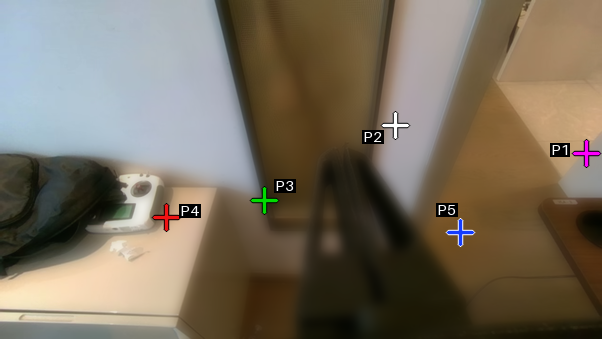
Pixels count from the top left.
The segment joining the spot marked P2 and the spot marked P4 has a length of 0.60 m.
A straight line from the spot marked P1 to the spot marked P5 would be 0.76 m long.
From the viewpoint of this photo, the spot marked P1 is 1.52 m away.
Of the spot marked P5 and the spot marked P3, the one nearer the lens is the spot marked P3.
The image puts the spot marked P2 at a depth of 0.66 m.
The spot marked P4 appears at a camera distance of 0.77 m.
